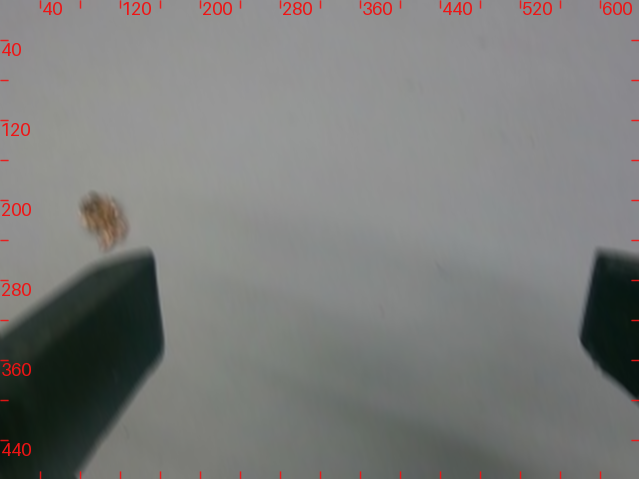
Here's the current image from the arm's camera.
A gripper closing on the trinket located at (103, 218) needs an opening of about 0.015 meters.
